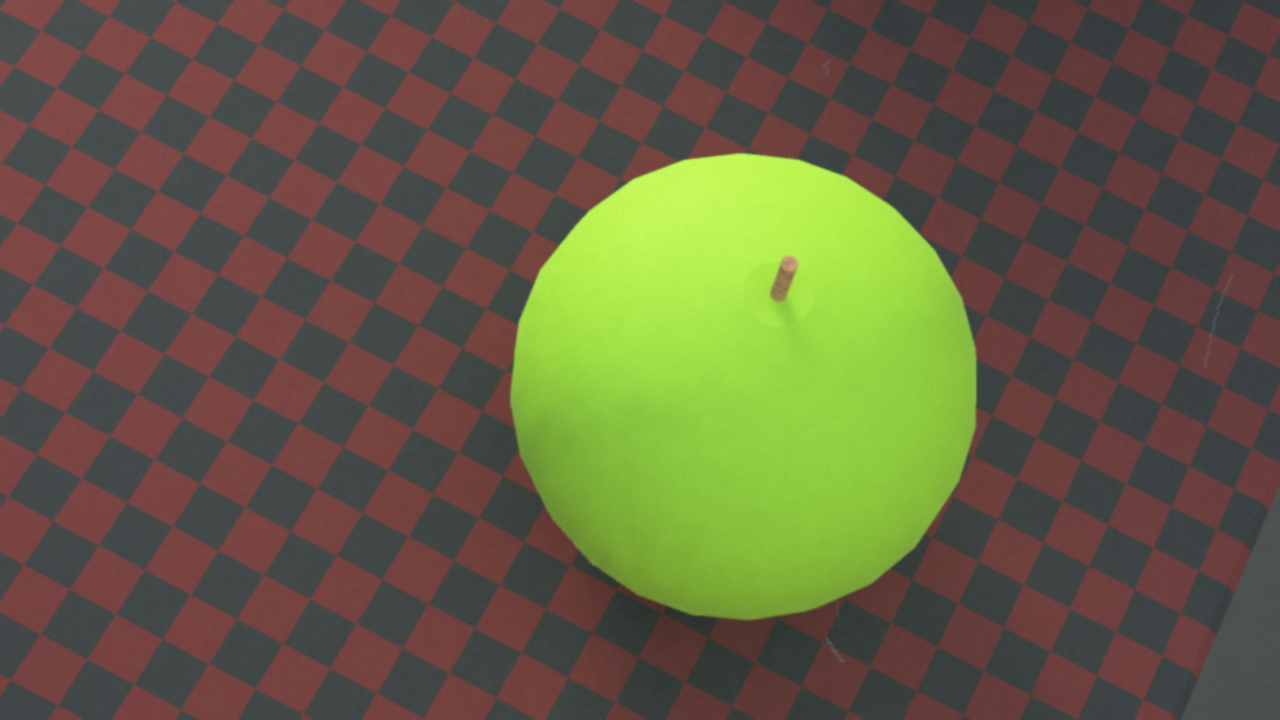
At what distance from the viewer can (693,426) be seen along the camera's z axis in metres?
0.350

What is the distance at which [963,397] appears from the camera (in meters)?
0.368

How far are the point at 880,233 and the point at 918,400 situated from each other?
0.087ft

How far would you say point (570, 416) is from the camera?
36.0cm

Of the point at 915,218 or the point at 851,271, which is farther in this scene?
the point at 915,218

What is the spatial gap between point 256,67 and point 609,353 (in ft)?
0.377

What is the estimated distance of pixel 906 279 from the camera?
14.28 inches

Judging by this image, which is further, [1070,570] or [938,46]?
[938,46]

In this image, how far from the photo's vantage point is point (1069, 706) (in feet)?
1.326

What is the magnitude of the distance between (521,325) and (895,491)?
64 mm

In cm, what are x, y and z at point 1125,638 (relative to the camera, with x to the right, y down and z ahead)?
(8.1, 4.7, 41.0)

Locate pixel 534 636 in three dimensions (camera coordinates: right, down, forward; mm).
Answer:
(-17, 45, 399)

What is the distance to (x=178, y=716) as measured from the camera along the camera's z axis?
1.270 ft

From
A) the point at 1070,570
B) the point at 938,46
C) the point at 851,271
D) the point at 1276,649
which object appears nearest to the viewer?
the point at 851,271

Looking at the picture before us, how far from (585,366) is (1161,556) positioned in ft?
0.388

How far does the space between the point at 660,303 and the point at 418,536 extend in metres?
0.074

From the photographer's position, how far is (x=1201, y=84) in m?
0.457

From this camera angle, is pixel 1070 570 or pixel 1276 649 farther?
pixel 1276 649

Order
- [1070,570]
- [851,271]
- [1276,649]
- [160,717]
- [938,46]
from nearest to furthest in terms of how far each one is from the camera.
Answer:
[851,271] < [160,717] < [1070,570] < [938,46] < [1276,649]

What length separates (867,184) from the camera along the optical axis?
440 mm

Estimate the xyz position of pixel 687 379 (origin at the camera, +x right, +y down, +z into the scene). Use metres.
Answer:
(0.007, 0.003, 0.350)

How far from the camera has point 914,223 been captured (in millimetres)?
438
